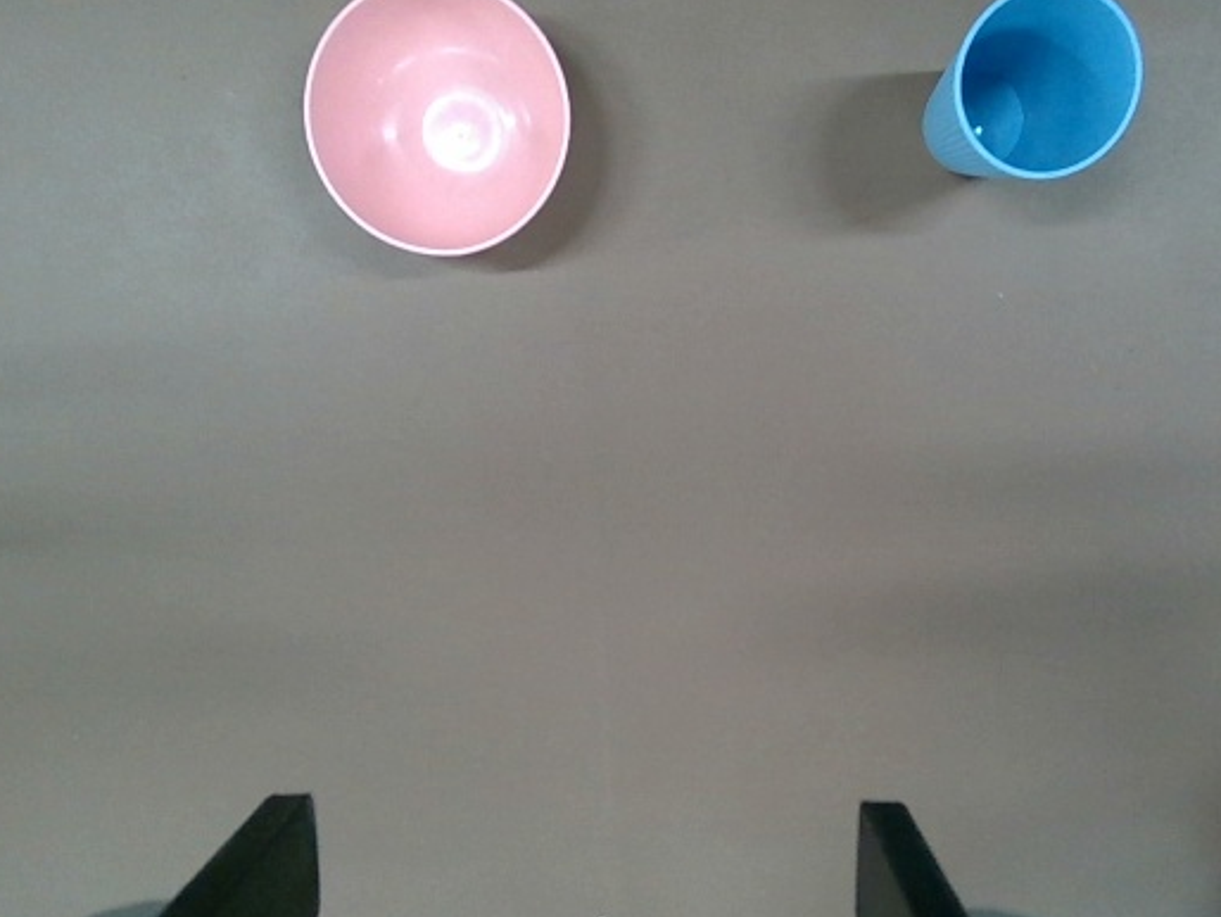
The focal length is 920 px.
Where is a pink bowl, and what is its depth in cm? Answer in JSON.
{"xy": [438, 112], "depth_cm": 50.2}
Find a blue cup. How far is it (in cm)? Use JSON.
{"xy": [1039, 91], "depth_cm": 47.9}
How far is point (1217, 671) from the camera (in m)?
0.570
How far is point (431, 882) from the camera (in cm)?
61.3
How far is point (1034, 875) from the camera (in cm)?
60.2
